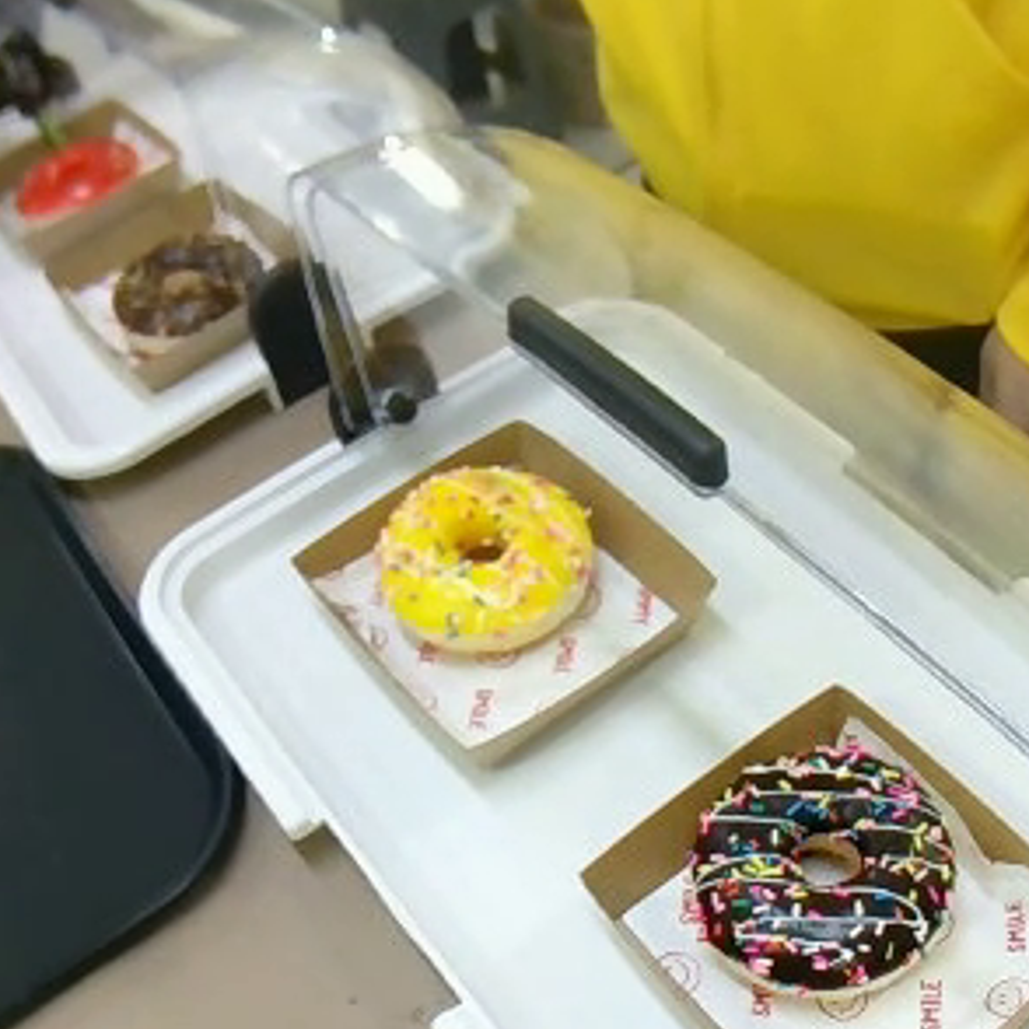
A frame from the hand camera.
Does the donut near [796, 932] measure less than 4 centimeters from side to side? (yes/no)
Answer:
no
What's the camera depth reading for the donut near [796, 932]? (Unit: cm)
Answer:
41.6
